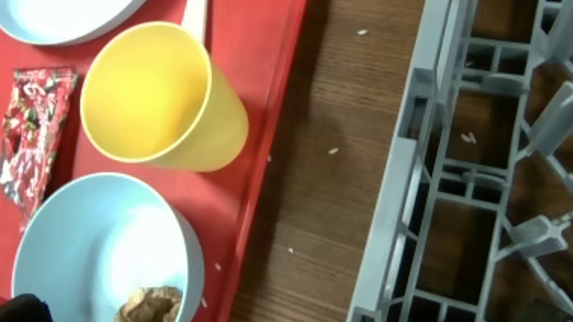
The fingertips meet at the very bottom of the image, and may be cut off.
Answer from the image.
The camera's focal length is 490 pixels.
Compared with the jaws, the bowl at (111, 242) is off to the left.
The remaining forward travel before the fingers are even with the bowl at (111, 242) is 193 mm.
